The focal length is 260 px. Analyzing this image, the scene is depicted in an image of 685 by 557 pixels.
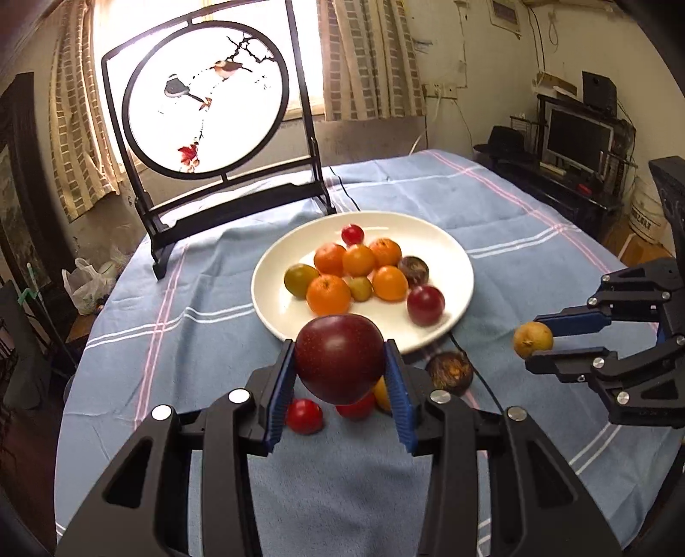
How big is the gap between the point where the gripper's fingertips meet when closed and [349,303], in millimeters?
160

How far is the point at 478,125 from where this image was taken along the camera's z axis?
108.4 cm

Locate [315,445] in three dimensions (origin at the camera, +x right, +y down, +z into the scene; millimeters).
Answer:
(-19, 130, 180)

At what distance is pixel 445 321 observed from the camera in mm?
233

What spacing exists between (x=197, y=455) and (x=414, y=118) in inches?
52.91

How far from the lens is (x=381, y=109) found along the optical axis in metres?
0.86

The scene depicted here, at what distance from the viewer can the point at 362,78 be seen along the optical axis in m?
0.75

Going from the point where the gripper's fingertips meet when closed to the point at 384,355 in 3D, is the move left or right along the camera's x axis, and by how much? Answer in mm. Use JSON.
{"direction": "right", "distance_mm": 21}

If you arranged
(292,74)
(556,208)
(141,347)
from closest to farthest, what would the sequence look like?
1. (141,347)
2. (292,74)
3. (556,208)

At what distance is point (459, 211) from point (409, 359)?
1.059 feet

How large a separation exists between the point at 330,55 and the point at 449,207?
2.598 ft

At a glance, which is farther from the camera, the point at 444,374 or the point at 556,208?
the point at 556,208

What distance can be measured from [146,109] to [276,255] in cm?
35.0

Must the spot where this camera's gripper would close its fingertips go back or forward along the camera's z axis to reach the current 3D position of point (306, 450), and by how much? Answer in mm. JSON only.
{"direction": "forward", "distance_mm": 46}

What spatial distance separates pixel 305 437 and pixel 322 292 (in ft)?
0.45

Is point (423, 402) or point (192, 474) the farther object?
point (192, 474)

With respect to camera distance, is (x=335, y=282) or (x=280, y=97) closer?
(x=335, y=282)

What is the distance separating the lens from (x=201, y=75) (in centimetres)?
28.7

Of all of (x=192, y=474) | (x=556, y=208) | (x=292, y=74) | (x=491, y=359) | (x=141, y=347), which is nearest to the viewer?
(x=192, y=474)

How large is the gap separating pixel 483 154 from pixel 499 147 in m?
0.13

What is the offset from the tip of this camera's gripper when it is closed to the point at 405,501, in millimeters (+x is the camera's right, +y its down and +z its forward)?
(48, 121, 4)

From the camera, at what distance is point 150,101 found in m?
0.27

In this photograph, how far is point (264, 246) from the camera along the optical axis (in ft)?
1.39

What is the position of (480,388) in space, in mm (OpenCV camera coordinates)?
(126, 94, 195)

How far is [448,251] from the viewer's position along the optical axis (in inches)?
12.29

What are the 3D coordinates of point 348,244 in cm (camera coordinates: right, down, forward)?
(1.3, -5.2, 36.4)

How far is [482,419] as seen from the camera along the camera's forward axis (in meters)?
0.07
